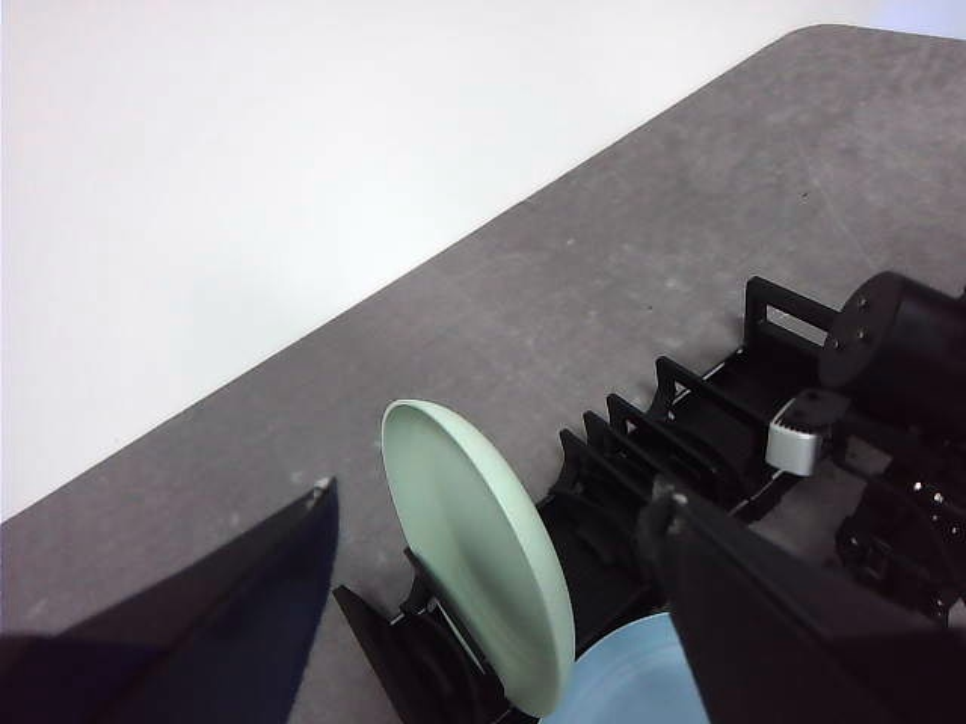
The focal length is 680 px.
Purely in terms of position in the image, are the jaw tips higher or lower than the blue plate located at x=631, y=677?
higher

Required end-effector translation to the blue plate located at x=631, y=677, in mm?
right: 89, down: 276, forward: 232

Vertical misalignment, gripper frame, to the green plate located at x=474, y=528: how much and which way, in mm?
down: 186

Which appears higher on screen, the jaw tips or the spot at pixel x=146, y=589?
the jaw tips

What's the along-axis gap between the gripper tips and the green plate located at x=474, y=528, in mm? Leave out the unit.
266

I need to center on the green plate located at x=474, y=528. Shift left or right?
left

